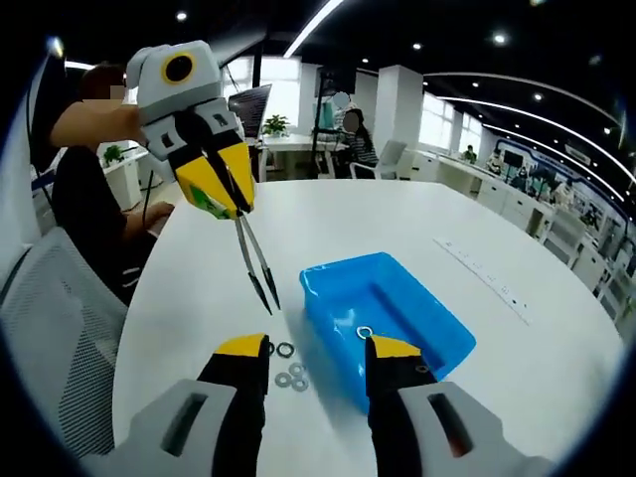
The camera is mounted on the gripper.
**Where along the depth axis is point (299, 123), counting from the camera (inches)? No need to be exact. Number only.**
148

**How much farther from the viewer is point (341, 147) than point (423, 336) (inches)? No need to be exact. Number only.**
76

**What's the range from the camera to point (427, 351) (inches)? No need to be exact. Number only.**
7

**From where this photo was taken, how far away is point (337, 245) (inches)? No need to be exact. Number only.**
15

**Tell which is farther away: point (168, 194) or point (411, 378).**
point (168, 194)

**Judging from the image, how far is point (299, 123) from point (168, 194) (inches)? No need to be exact. Number only.**
111

**In three-dimensional space, how far apart are point (337, 245) and point (427, 351) (inches)? No need to be exact. Number only.**
9

